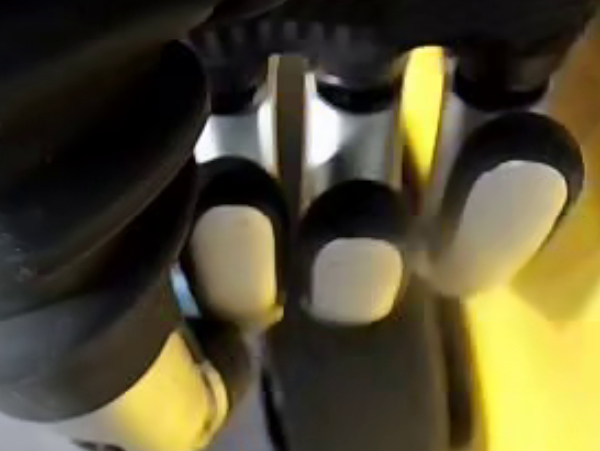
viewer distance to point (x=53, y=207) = 5 cm
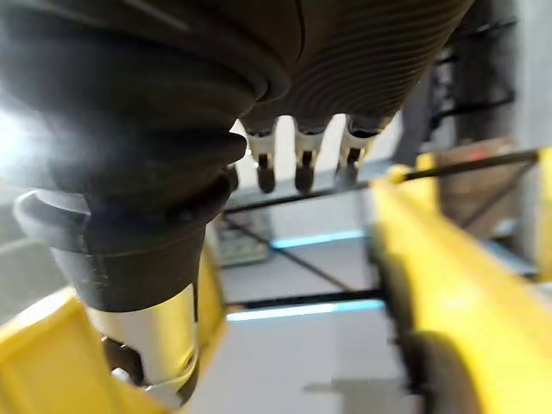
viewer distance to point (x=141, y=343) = 7 cm
